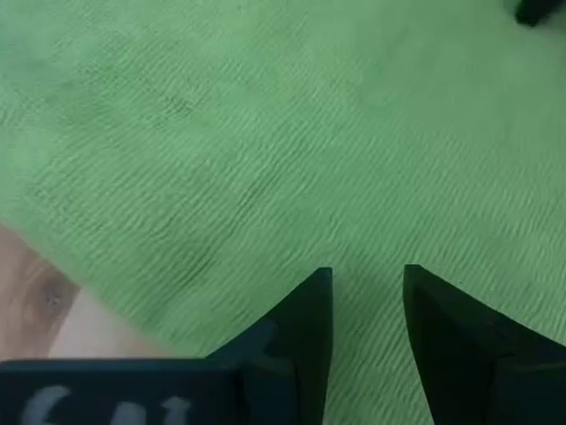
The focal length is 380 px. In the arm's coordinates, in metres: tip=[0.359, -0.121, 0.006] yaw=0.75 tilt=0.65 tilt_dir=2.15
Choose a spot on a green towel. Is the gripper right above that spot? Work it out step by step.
Green towel: at (214, 145)
Spot straight below the gripper: (360, 286)
Gap right in the picture ≈ -0.048 m
Gap up in the picture ≈ 0.046 m
Picture right, in the arm's axes = (cos(yaw), sin(yaw)) = (cos(0.75), sin(0.75)) = (0.732, 0.682)
Picture up, in the arm's axes = (-sin(yaw), cos(yaw)) = (-0.682, 0.732)
Move = gap right × picture right + gap up × picture up = -0.048 × (0.732, 0.682) + 0.046 × (-0.682, 0.732) = (-0.067, 0.001) m
Goal = tip + move = (0.359, -0.121) + (-0.067, 0.001) = (0.292, -0.120) m
Distance to move = √((-0.067)² + 0.001²) = 0.067 m
Lined up (within 0.02 m)? 0.067 ≥ 0.02, so no
